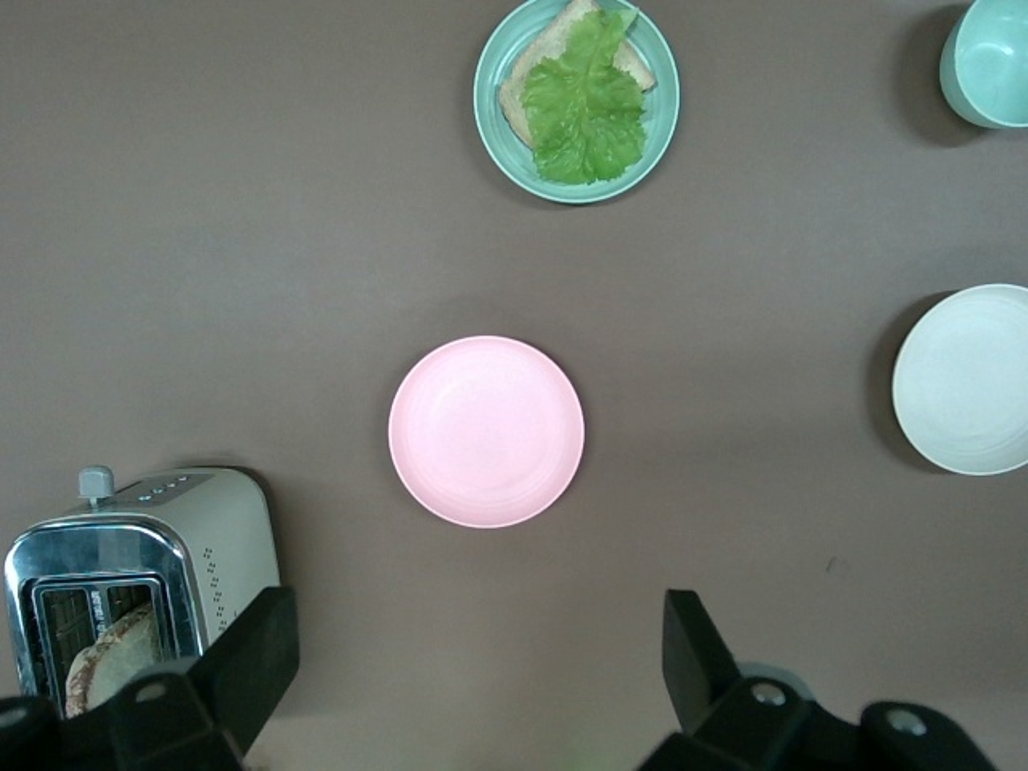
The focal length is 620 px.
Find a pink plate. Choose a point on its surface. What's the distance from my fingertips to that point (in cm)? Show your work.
Where the fingertips would meet: pixel (479, 627), depth: about 16.4 cm
Pink plate: pixel (487, 426), depth: about 65.5 cm
Ahead = object depth - fingertip depth = 65.5 - 16.4 = 49.1 cm
Right of the fingertips: about -2.3 cm
Down from the fingertips: about -2.7 cm
Distance = sqrt(ahead^2 + right^2 + down^2) = sqrt(49.1^2 + (-2.3)^2 + (-2.7)^2) = 49.2 cm
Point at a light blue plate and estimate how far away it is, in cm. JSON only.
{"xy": [662, 92], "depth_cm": 60.1}
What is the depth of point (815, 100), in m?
0.62
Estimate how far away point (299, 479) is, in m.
0.66
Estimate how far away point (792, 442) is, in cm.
66.3
